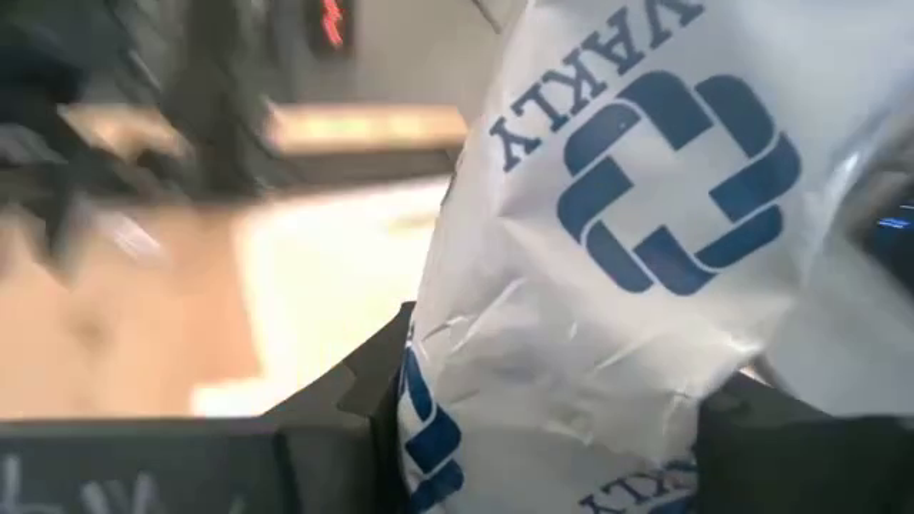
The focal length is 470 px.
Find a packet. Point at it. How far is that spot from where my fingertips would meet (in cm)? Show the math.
Where the fingertips would meet: at (503, 336), depth ≈ 10.9 cm
Packet: at (677, 136), depth ≈ 5.9 cm
Forward = object depth - fingertip depth = 5.9 - 10.9 = -5.0 cm
Right of the fingertips ≈ 1.7 cm
Down from the fingertips ≈ -3.4 cm
Straight-line distance = √(forward² + right² + down²) = √((-5.0)² + 1.7² + (-3.4)²) = 6.3 cm
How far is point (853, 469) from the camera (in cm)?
3.7
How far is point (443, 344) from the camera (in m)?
0.07
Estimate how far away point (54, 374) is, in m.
0.44
